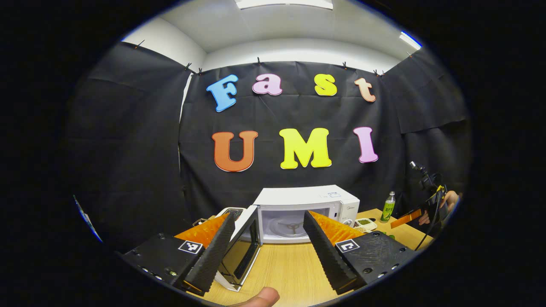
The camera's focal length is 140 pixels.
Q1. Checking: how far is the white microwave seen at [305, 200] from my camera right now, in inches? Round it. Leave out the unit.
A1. 19

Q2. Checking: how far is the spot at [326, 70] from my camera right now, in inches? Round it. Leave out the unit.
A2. 35

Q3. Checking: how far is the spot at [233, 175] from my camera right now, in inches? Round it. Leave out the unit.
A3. 33

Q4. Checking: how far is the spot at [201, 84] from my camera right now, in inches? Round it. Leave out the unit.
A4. 35

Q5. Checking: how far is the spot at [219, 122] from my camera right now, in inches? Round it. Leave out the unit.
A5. 35

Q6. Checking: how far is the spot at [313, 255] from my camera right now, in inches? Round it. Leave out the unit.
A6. 15

